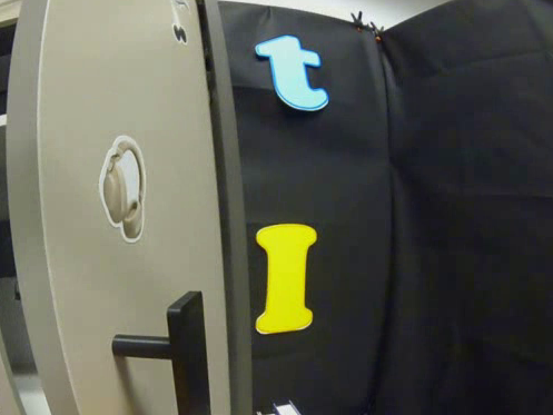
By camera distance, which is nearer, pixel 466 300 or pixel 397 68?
pixel 466 300

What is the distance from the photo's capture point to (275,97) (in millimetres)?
864

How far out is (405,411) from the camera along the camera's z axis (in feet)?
2.654

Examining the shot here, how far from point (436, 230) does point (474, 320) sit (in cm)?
27.3

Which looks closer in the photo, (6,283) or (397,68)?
(6,283)

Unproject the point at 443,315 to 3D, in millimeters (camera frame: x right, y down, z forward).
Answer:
(444, 281, 808)

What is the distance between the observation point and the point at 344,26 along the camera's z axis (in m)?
1.015

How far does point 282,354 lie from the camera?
833 mm

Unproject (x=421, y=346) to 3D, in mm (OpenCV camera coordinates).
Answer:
(410, 390, 836)

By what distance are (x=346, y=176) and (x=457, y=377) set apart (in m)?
0.648

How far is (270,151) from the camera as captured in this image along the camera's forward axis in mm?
846

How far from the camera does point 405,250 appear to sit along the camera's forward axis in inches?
37.01

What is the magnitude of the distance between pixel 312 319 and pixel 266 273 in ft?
0.633

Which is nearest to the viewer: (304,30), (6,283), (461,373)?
(6,283)

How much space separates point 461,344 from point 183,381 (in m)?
0.871

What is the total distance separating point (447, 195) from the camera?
33.50 inches

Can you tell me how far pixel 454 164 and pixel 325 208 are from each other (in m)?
0.376

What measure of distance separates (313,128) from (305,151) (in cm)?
7.9

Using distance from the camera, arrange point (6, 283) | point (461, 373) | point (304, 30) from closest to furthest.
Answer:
point (6, 283), point (461, 373), point (304, 30)

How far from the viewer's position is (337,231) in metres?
0.901

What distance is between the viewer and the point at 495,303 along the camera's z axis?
2.281 ft

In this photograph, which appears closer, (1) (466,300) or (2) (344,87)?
(1) (466,300)

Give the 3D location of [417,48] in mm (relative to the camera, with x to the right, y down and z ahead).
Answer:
(459, -565, 934)
